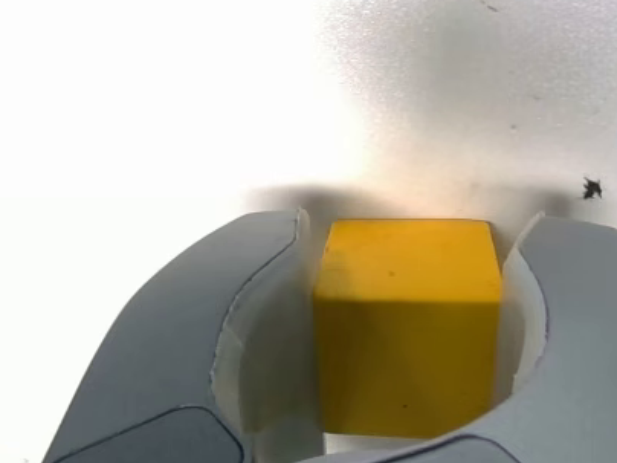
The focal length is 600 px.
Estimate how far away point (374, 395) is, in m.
0.129
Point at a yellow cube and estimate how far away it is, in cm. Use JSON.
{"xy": [407, 292], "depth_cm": 12.1}
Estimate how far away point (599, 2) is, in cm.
12.5
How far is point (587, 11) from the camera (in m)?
0.126
